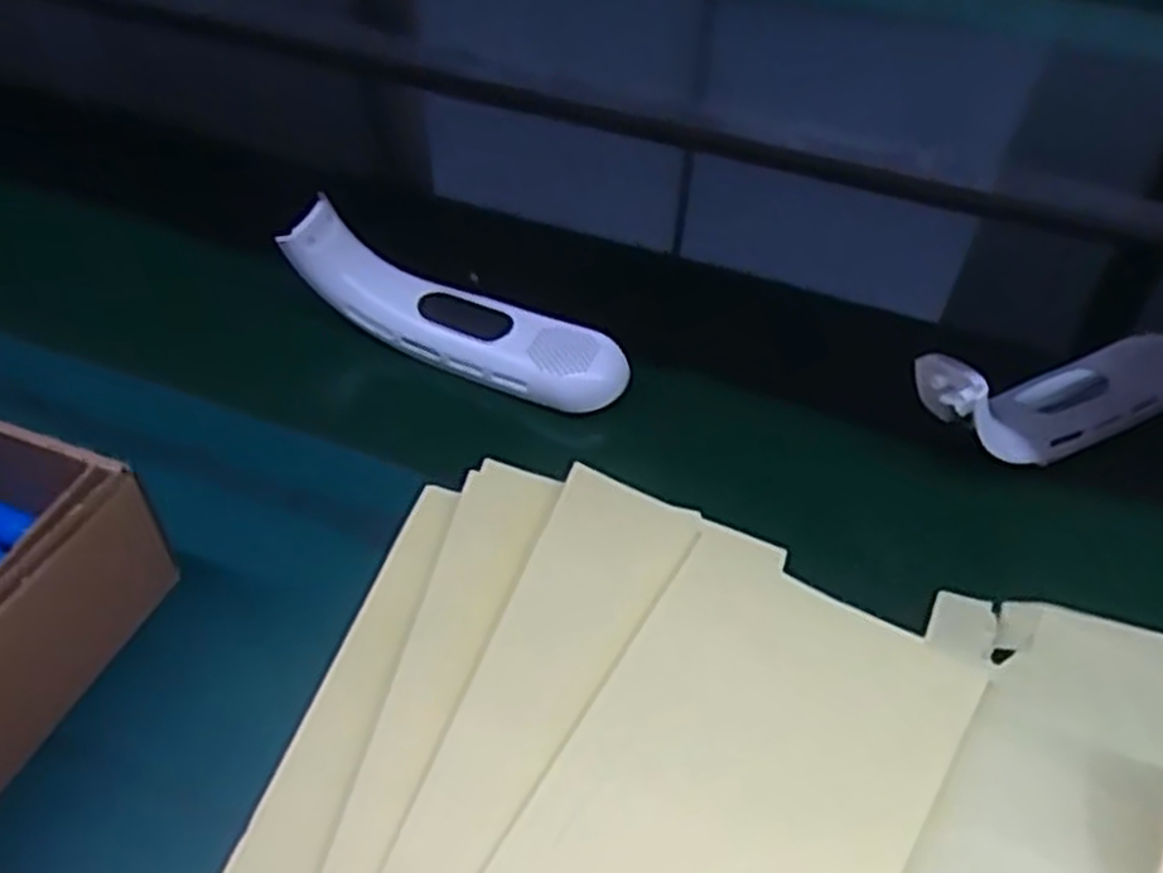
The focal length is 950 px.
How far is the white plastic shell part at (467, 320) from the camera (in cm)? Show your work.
Edges: (278, 237), (615, 402)
Real span ≈ 21.0 cm
Span in the image = √((615 − 278)² + (402 − 237)²) = 375 px
Distance from the camera = focal length × real span ÷ span in the image = 950 × 21.0 ÷ 375 = 53.2 cm
